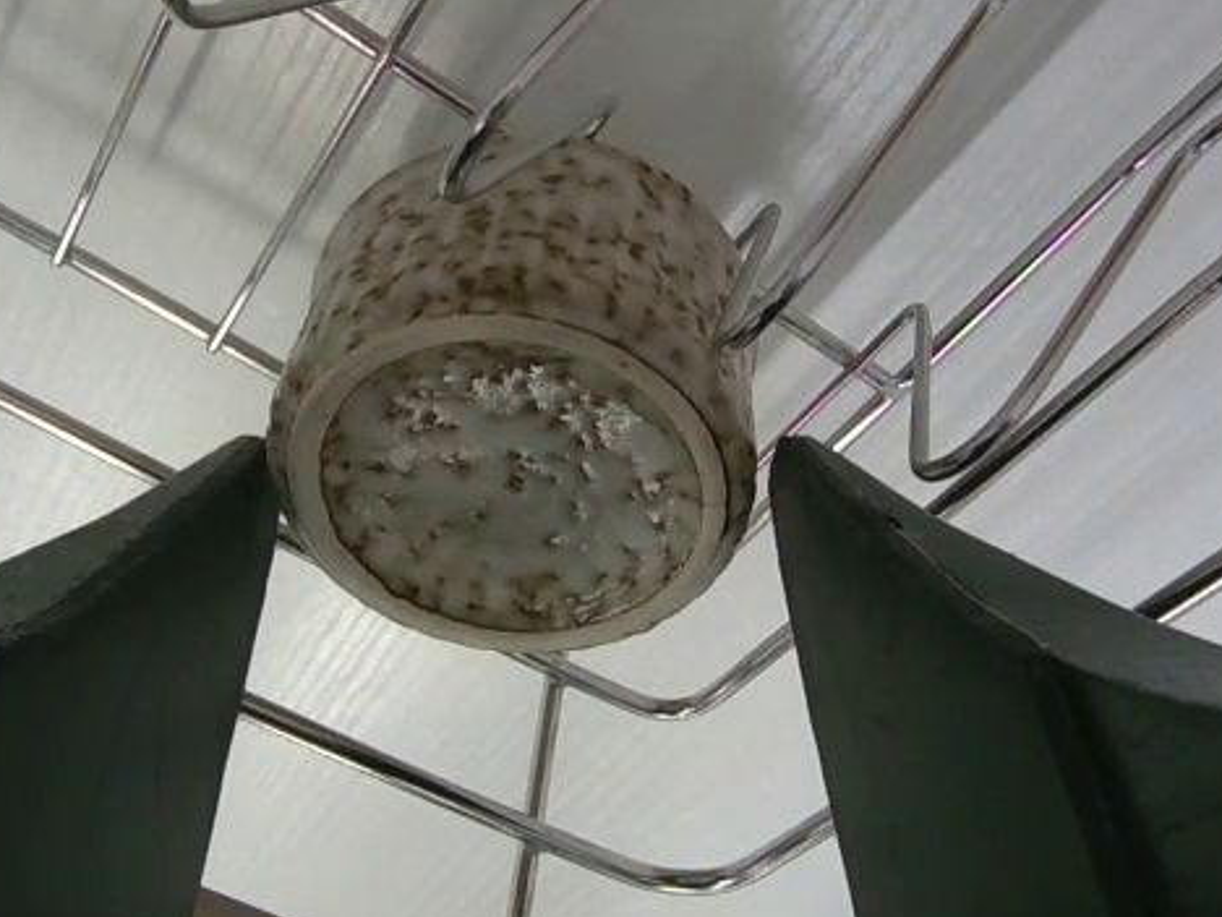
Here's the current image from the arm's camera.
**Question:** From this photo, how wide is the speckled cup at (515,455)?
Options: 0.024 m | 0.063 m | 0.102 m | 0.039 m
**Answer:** 0.063 m

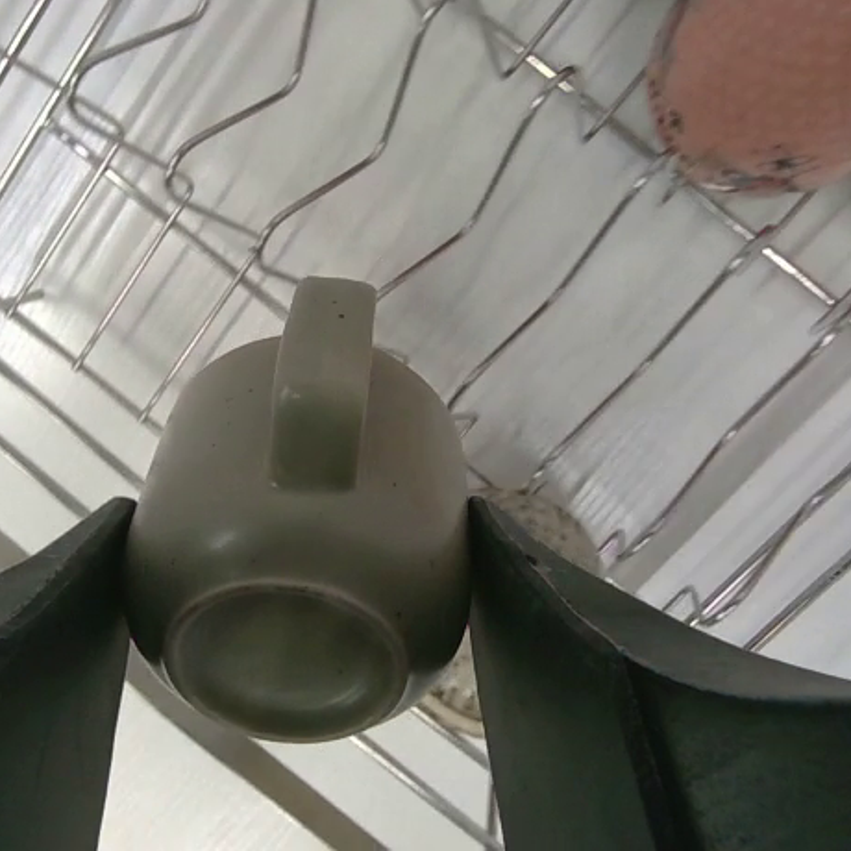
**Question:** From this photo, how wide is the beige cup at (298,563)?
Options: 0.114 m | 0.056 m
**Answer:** 0.056 m

